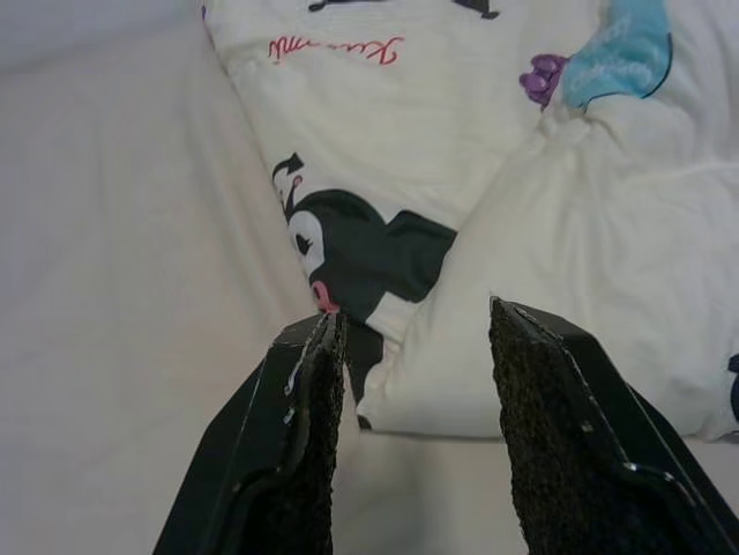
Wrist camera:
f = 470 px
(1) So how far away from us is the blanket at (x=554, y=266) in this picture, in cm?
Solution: The camera is separated from the blanket at (x=554, y=266) by 27.3 centimetres.
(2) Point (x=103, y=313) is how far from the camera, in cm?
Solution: From the viewpoint of this photo, point (x=103, y=313) is 41.4 centimetres away.
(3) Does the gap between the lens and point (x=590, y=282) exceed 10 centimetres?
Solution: yes
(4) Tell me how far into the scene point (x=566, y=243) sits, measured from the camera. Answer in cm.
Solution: From the viewpoint of this photo, point (x=566, y=243) is 27.7 centimetres away.
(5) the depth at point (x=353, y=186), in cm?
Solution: Point (x=353, y=186) lies at roughly 38.1 centimetres from the camera.
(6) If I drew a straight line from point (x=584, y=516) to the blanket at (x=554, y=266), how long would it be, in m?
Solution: Point (x=584, y=516) and the blanket at (x=554, y=266) sit about 0.225 metres from each other.
